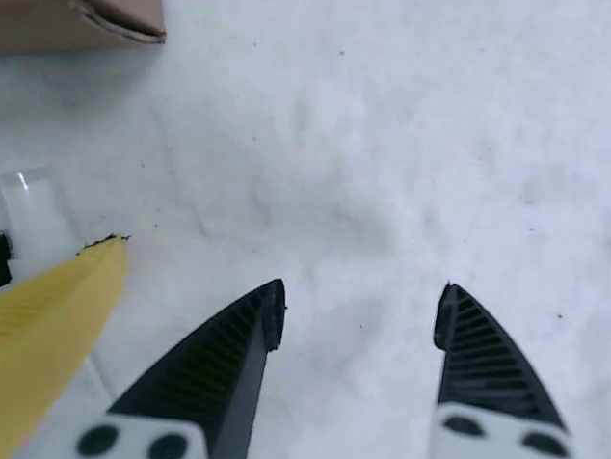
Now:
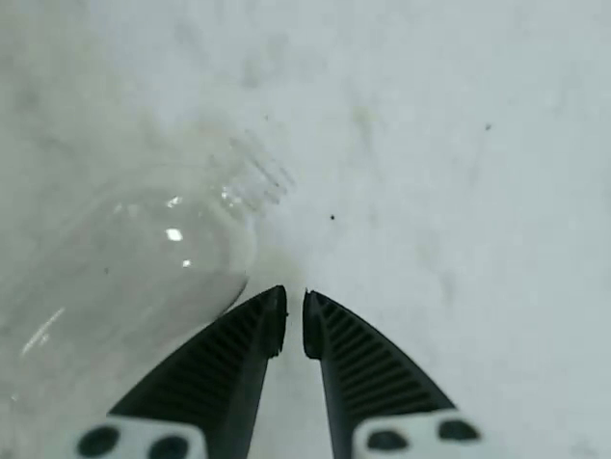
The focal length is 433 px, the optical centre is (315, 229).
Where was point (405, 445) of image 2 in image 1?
on the gripper
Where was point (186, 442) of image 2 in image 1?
on the gripper
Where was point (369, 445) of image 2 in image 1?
on the gripper
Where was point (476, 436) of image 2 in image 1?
on the gripper
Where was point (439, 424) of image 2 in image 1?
on the gripper
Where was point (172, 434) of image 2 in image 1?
on the gripper
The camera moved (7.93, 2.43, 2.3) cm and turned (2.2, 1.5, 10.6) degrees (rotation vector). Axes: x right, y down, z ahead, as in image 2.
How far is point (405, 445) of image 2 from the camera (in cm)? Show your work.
Same point in image 1: it moves with the camera, so can't triangulate
Depth by eye ≈ 7.6 cm
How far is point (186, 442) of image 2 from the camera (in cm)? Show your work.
Same point in image 1: it moves with the camera, so can't triangulate
Depth by eye ≈ 7.4 cm
